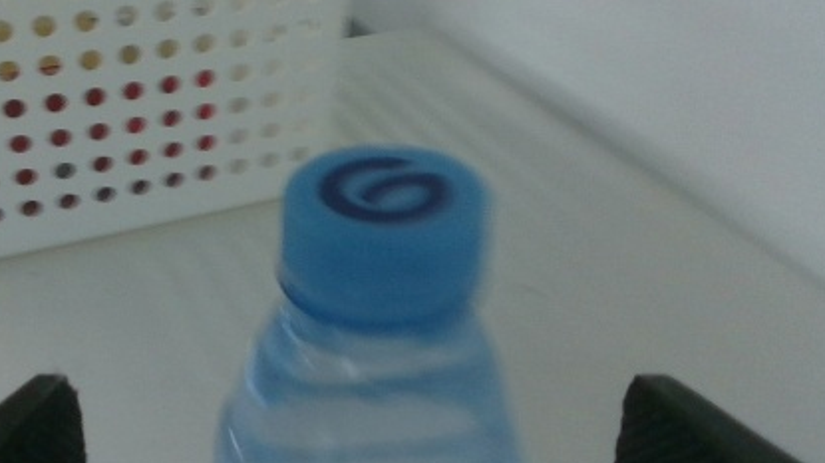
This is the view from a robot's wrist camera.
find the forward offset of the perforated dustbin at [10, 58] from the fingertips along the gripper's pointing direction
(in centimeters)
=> Roughly 23 centimeters.
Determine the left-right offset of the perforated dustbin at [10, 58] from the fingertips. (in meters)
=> Left: 0.12 meters.
